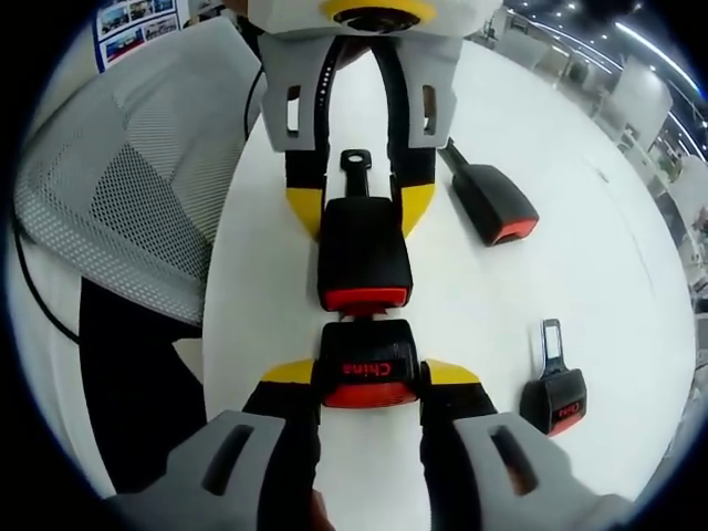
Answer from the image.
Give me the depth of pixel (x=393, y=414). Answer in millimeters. 114
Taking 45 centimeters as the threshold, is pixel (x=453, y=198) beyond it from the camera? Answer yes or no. No
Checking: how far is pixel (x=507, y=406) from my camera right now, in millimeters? 112
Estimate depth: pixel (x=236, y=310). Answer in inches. 5.5
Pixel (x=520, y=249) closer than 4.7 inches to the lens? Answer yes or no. No
